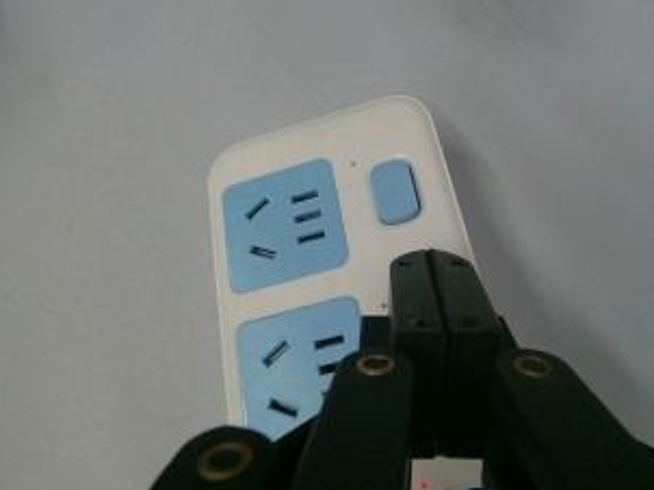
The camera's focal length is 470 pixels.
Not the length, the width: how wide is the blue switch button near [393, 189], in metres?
Close to 0.011 m.
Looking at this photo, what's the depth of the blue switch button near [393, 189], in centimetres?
About 12.6 cm.
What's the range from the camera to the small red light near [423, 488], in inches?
Looks like 3.5 in.
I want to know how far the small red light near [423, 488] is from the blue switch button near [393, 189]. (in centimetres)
approx 7.2 cm
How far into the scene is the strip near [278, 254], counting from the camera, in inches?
The strip near [278, 254] sits about 5.0 in away.
